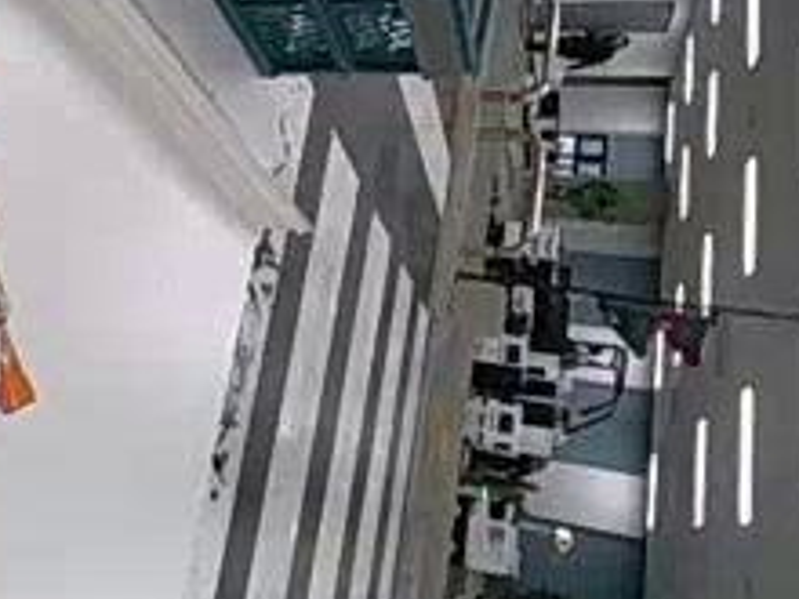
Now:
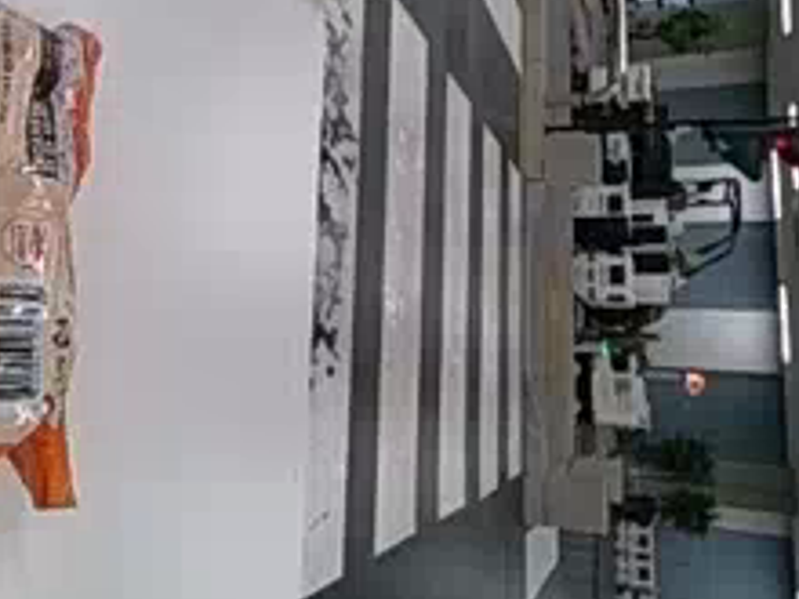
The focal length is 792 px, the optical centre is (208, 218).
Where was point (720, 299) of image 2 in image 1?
[597, 459]
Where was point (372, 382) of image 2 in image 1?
[254, 509]
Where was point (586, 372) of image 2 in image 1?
[464, 515]
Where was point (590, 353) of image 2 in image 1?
[471, 497]
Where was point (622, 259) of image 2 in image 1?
[513, 408]
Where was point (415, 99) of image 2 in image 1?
[340, 232]
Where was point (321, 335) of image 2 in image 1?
[213, 458]
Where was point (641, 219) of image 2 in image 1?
[534, 372]
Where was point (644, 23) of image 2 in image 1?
[559, 186]
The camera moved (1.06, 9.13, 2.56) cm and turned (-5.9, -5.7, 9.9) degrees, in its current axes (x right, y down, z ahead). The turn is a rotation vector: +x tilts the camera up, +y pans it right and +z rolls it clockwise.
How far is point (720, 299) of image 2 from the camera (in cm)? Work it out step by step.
In image 1: (597, 459)
Lens distortion: small
Corrected for the turn = (597, 459) rotated by (5.9, 5.7, -9.9) degrees = (721, 305)
Disparity in y = 305 - 299 = 6 px, too small to triangulate
Depth ~ 1337.3 cm
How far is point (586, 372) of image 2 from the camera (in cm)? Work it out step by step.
In image 1: (464, 515)
Lens distortion: small
Corrected for the turn = (464, 515) rotated by (5.9, 5.7, -9.9) degrees = (586, 380)
Disparity in y = 380 - 372 = 8 px, too small to triangulate
Depth ~ 831.9 cm
